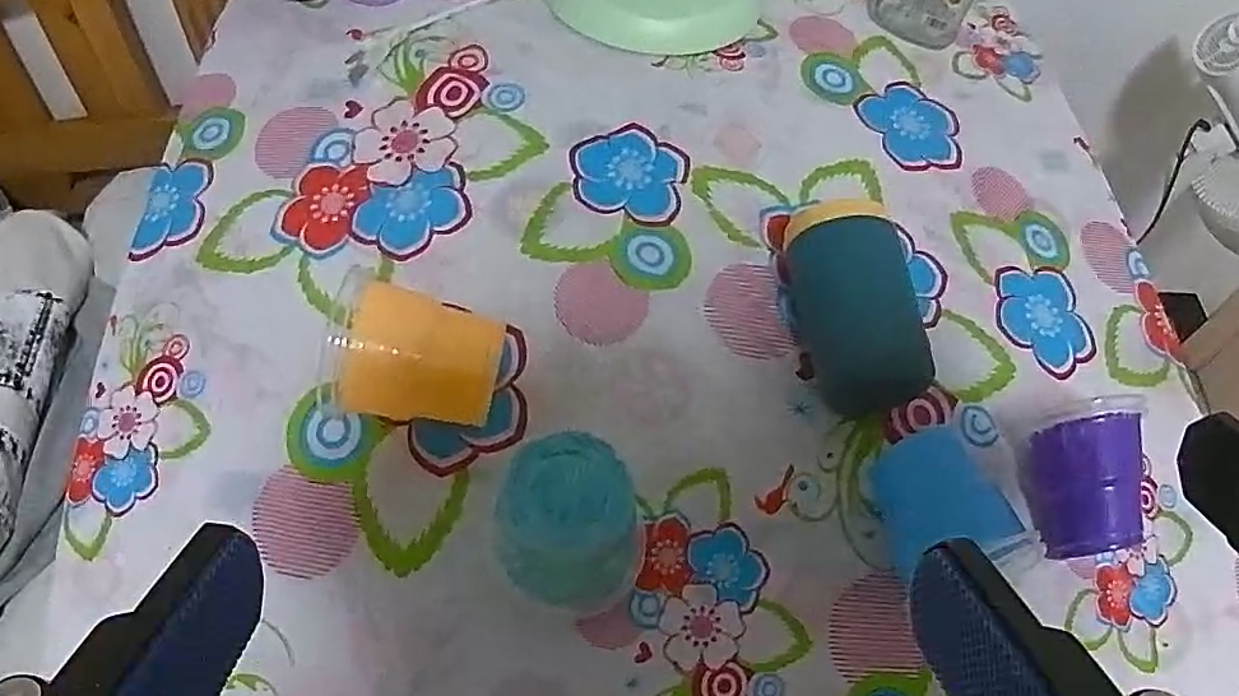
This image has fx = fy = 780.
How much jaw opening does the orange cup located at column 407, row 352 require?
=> 8.2 cm
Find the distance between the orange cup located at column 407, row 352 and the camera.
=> 35.4 cm
